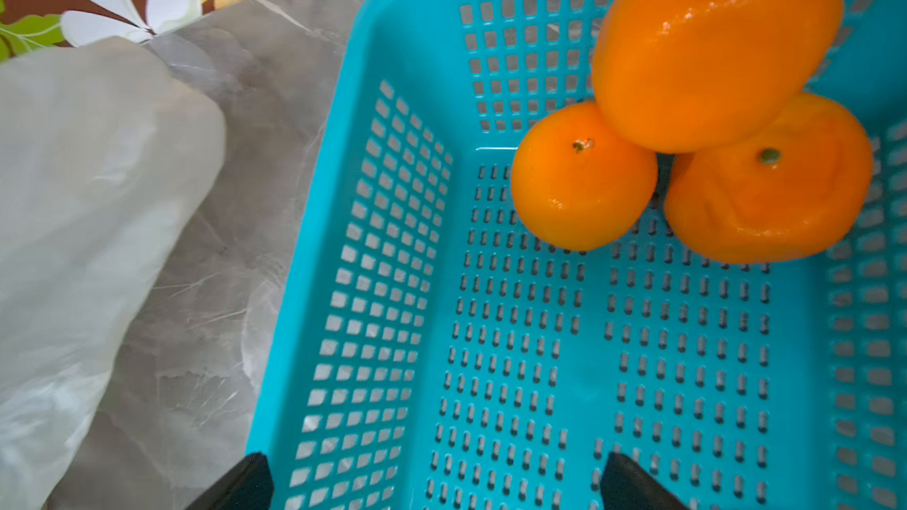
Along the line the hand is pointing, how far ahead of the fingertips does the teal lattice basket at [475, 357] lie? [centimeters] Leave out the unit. 11.5
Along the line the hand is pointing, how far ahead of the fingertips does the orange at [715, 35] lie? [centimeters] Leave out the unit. 7.3
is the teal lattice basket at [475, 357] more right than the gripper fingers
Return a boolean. True
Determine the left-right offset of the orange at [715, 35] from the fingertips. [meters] right by 0.091
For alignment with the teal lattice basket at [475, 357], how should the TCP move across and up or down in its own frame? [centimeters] right by 2.5, then down by 5.7
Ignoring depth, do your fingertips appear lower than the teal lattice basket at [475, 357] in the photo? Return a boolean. True
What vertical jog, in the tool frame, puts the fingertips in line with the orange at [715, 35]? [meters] up by 0.102
